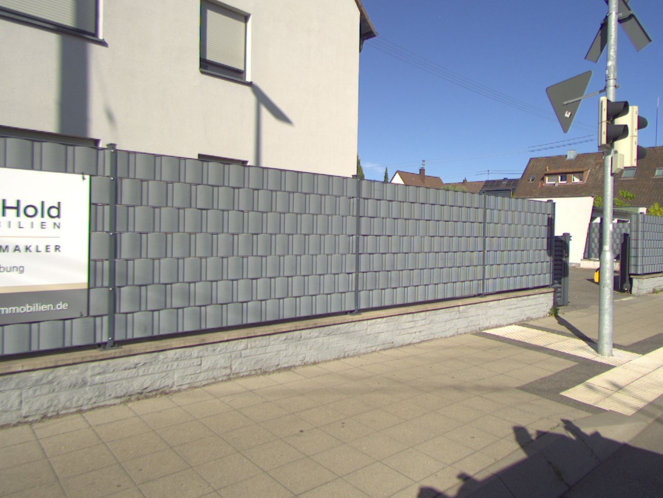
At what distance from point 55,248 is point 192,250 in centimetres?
99

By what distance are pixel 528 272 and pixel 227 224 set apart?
17.8 feet

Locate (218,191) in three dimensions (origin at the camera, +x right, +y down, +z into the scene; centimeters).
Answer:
(-98, -49, 426)

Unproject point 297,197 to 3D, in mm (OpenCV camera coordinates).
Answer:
(-333, -489, 4773)

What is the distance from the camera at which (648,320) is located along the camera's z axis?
801 cm

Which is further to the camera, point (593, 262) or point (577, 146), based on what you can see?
point (577, 146)

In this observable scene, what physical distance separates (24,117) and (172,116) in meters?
2.32

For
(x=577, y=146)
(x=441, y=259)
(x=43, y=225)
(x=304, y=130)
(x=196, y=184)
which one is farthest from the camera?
(x=577, y=146)

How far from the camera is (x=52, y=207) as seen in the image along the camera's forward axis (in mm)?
3438

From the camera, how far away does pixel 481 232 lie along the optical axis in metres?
6.84

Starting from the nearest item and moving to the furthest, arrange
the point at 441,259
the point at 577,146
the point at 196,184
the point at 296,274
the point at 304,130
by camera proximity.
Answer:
1. the point at 196,184
2. the point at 296,274
3. the point at 441,259
4. the point at 304,130
5. the point at 577,146

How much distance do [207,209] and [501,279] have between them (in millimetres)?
4785

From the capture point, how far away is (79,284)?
11.8ft

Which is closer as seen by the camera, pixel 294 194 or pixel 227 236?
pixel 227 236

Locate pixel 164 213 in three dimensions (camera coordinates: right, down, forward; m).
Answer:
(-1.35, -0.28, 3.95)

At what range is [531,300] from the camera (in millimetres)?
7693

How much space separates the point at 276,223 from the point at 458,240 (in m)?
2.95

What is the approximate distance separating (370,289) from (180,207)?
2.35m

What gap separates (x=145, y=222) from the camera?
385 centimetres

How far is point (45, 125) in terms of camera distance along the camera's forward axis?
751cm

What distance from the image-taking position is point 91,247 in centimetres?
362

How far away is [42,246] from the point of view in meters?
3.43

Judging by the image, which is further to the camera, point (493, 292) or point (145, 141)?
point (145, 141)
